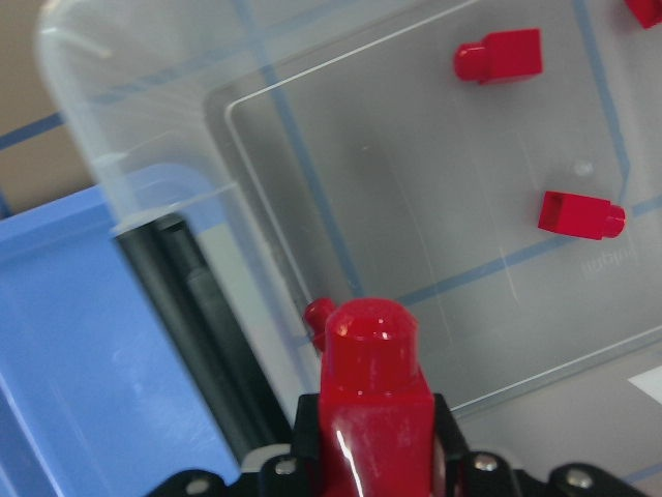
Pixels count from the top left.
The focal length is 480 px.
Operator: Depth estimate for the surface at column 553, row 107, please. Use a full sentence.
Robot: The distance from the camera to the surface at column 553, row 107 is 38.1 cm.
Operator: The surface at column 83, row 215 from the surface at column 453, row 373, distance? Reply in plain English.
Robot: Straight-line distance, the surface at column 83, row 215 to the surface at column 453, row 373: 32.7 cm.
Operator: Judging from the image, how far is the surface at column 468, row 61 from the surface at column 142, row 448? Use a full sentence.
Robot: Going straight from the surface at column 468, row 61 to the surface at column 142, row 448 covers 41.5 cm.
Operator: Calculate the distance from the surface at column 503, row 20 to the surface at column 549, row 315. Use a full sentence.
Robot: The actual distance between the surface at column 503, row 20 and the surface at column 549, row 315 is close to 24.2 cm.
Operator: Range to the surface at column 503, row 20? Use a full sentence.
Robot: The z-distance from the camera to the surface at column 503, row 20 is 37.0 cm.
